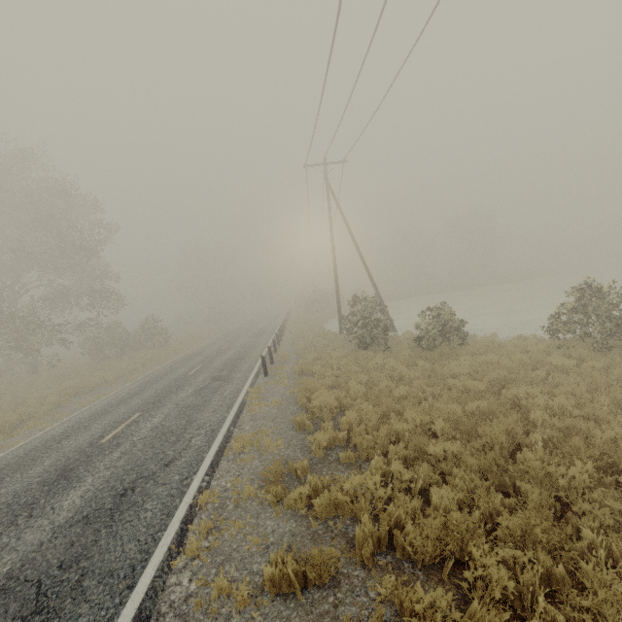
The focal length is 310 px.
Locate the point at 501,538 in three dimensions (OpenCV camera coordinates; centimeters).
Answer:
(256, 307, 420)

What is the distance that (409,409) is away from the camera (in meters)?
7.77

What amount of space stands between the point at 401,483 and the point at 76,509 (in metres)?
6.28

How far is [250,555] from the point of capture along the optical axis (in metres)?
4.61

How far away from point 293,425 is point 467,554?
538 centimetres

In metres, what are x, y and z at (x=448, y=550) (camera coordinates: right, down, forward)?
(1.86, 3.24, 4.21)

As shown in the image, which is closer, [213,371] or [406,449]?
[406,449]

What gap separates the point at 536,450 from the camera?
19.2 feet

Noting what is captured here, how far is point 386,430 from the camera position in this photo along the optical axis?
6.96 metres

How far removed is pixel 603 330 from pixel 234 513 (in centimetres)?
1330

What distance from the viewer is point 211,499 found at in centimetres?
604

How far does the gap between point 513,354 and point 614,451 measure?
255 inches

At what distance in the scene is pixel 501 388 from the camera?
29.9 ft

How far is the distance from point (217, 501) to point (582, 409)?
7.97 m

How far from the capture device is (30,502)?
6465 mm

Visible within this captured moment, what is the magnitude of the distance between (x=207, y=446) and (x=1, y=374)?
30715mm

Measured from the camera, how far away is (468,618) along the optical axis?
324 centimetres

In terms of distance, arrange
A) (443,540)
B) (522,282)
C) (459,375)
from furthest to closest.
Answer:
(522,282) > (459,375) > (443,540)

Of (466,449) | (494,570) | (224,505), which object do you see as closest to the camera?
(494,570)

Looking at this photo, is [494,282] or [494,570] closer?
[494,570]

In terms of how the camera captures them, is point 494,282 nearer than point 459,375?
No
